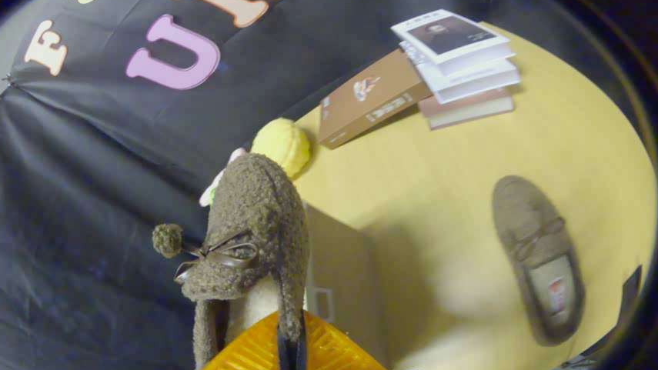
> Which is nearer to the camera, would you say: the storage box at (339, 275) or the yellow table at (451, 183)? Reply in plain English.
Looking at the storage box at (339, 275) and the yellow table at (451, 183), the camera sits closer to the storage box.
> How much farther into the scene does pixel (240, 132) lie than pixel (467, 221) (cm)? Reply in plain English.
The front-to-back separation from pixel (467, 221) back to pixel (240, 132) is 62.1cm.
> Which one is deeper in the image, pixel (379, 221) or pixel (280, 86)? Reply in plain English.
Of the pair pixel (280, 86) and pixel (379, 221), the one farther out is pixel (280, 86).
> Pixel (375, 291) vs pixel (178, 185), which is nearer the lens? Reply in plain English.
Of pixel (375, 291) and pixel (178, 185), nearest the camera position is pixel (375, 291).
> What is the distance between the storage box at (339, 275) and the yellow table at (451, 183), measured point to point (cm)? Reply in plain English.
The estimated distance from the yellow table at (451, 183) to the storage box at (339, 275) is 23.8cm.
